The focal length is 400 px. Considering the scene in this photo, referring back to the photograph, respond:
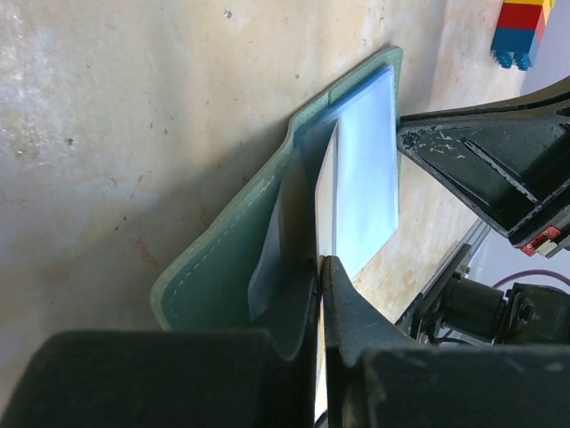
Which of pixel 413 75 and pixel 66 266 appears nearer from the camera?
pixel 66 266

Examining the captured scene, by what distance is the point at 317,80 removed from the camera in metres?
0.146

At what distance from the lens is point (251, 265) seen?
13.6cm

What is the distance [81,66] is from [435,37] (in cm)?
20.7

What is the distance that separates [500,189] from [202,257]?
161mm

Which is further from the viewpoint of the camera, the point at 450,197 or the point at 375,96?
the point at 450,197

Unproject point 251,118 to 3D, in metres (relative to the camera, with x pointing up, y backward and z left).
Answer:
(0.029, -0.125, 0.010)

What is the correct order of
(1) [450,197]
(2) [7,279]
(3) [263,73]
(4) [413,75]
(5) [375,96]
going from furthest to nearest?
(1) [450,197], (4) [413,75], (5) [375,96], (3) [263,73], (2) [7,279]

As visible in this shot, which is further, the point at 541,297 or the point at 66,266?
the point at 541,297

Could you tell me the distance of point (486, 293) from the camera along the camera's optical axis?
427mm

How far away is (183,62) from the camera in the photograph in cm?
10.0

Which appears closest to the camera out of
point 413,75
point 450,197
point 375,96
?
point 375,96

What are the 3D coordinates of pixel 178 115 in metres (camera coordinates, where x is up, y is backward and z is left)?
(0.025, -0.103, 0.026)

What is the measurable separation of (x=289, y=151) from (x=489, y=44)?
29.2 cm

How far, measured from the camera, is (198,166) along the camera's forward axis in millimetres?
114

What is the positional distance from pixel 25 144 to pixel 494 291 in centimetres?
46.2

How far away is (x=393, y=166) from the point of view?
0.208 m

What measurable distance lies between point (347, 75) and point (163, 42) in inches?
3.40

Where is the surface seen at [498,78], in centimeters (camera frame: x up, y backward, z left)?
(14.3, -40.4, -22.6)

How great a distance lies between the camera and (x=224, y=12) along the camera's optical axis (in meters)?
0.105

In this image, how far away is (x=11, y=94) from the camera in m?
0.075

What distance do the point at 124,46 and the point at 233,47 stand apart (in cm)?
3.2

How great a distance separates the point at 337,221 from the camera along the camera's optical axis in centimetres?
17.6
